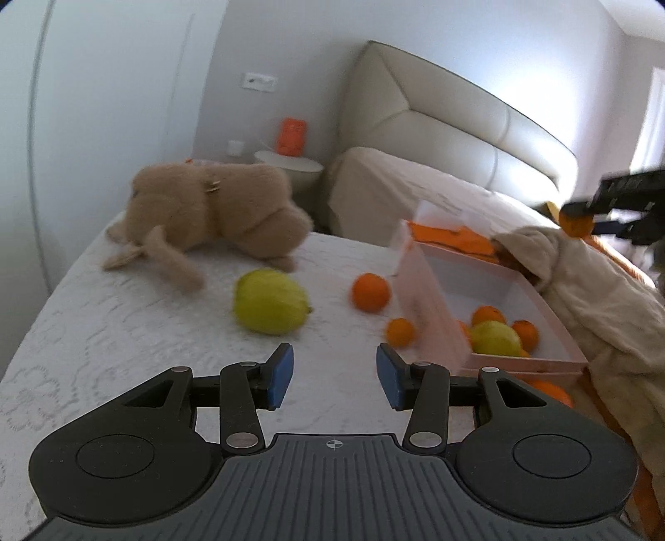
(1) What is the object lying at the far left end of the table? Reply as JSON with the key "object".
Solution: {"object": "brown plush toy"}
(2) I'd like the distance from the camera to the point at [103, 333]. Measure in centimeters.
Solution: The distance between the lens and the point at [103, 333] is 20.6 centimeters.
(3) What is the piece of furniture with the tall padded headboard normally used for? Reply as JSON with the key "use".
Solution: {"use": "sleeping"}
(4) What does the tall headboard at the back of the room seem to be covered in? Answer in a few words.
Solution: Smooth leather or imitation leather
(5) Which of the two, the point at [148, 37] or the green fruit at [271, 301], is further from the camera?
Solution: Of the pair the point at [148, 37] and the green fruit at [271, 301], the one farther out is the point at [148, 37].
